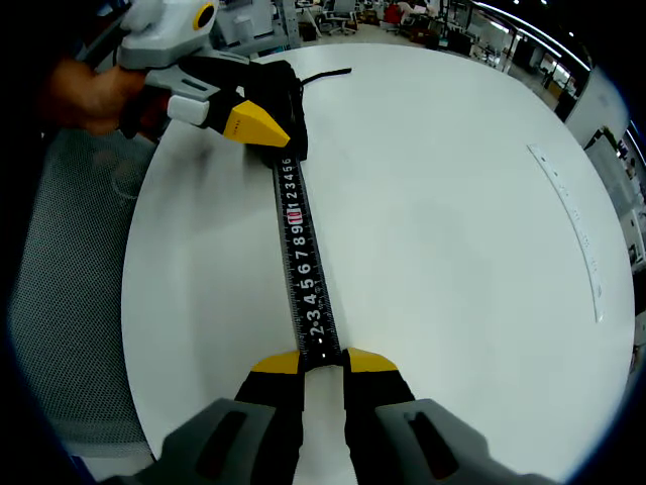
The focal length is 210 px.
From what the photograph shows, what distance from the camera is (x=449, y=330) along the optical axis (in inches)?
4.81

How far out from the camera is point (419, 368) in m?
0.115

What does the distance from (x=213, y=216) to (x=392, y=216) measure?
0.150 meters

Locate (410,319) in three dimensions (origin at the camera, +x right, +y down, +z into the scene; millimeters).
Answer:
(55, 46, 128)

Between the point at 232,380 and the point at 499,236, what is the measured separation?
9.58 inches

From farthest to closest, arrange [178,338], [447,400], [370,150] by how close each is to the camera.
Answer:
[370,150] → [178,338] → [447,400]

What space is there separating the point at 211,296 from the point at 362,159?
0.171m

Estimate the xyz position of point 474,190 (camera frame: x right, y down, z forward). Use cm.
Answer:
(14.1, -5.7, 16.2)

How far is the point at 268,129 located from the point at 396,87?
0.236m

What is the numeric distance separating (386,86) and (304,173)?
0.211m

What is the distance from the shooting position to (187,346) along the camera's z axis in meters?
0.128

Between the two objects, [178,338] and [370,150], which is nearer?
[178,338]

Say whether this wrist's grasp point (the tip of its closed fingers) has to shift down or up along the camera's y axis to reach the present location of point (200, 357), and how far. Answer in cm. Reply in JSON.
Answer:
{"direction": "down", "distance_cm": 1.8}

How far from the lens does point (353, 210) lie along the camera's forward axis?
160 mm

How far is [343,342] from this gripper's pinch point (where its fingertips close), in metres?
0.008

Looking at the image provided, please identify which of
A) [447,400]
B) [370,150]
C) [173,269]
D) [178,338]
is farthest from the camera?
[370,150]

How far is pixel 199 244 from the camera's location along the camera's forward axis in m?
0.159

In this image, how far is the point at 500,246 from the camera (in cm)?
14.1

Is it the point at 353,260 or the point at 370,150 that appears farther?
the point at 370,150

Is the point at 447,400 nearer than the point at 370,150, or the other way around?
the point at 447,400

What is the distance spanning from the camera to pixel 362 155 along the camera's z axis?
0.593ft

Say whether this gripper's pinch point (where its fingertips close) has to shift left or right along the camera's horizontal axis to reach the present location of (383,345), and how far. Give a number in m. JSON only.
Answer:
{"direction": "right", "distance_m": 0.032}

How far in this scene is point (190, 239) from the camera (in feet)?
0.529

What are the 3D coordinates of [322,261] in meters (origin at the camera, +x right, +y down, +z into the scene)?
(-0.003, 0.008, 0.147)

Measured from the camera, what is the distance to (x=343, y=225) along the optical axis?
155mm

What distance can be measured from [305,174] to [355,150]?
0.179ft

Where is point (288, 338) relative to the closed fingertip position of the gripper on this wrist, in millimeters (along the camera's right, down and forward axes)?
(-29, -4, 3)
